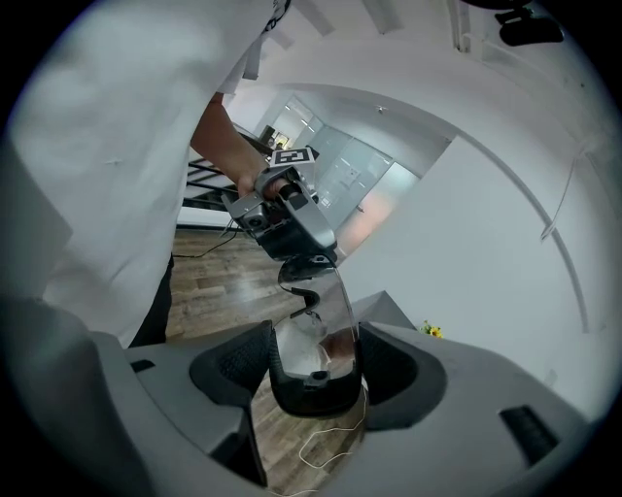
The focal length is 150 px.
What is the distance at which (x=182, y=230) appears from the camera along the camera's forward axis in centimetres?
116.0

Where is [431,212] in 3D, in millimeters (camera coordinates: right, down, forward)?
(812, -260, 849)

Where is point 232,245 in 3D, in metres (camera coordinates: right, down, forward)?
(-0.860, -0.045, 1.445)

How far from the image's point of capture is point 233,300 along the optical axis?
3.419 feet

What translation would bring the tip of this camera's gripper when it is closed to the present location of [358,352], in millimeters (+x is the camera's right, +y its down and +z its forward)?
(35, 13, -26)

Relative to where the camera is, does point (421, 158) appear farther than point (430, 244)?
Yes

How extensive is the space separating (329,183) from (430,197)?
2.69m

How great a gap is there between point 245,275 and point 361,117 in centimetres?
383.8

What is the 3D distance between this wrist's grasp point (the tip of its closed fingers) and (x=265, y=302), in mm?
1243

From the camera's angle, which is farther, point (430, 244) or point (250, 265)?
point (250, 265)

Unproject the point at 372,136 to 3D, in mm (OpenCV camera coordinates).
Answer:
(1223, -2361, 2505)

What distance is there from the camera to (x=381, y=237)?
3.512ft

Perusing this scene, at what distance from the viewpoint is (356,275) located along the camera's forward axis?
120.5cm

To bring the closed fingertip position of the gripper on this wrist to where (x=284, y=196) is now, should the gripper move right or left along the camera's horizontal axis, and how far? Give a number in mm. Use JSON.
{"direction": "left", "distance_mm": 32}

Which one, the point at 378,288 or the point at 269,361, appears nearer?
the point at 269,361

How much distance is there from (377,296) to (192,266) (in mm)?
1529

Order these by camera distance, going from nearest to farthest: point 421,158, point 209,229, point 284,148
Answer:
point 209,229, point 421,158, point 284,148

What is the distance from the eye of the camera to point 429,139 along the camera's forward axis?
1.88m

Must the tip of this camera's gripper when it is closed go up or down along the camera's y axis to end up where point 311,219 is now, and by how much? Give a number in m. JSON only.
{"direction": "up", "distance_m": 0.086}

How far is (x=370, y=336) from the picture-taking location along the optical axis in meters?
0.07

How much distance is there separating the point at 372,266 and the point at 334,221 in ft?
7.35

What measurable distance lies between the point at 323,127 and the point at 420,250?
3987mm

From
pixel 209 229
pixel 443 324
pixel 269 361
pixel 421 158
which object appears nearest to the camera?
pixel 269 361

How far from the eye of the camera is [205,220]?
136.1 centimetres

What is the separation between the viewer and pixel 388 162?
8.067ft

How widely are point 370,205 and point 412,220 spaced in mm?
2006

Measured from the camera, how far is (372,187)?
8.857 ft
